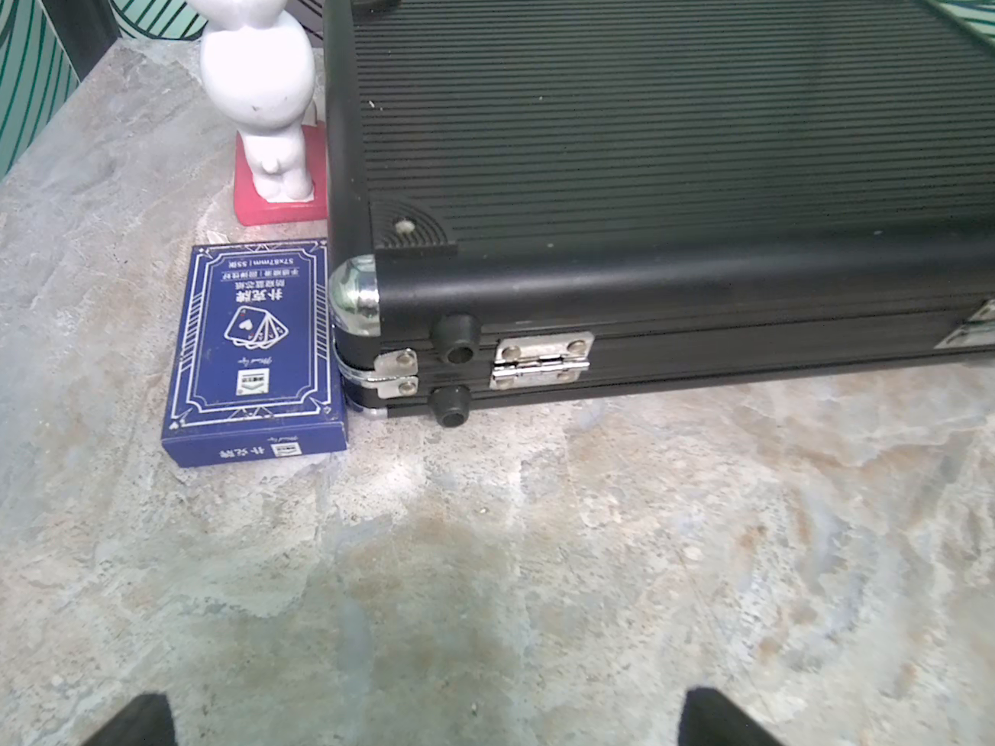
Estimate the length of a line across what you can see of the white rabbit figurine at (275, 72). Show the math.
Real size ≈ 4.3 cm
Endpoints: (205, 92), (314, 62)
Size in pixels = √((314 − 205)² + (92 − 62)²) = 113 px
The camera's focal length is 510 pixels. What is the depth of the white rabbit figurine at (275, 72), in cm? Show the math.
Distance = focal length × real size / size in pixels = 510 × 4.3 / 113 = 19.4 cm
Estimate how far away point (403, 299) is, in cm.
15.0
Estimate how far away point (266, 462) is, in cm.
19.3
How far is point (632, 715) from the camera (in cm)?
14.9
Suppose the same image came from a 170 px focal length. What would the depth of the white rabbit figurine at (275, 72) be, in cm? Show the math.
Distance = focal length × real size / size in pixels = 170 × 4.3 / 113 = 6.5 cm
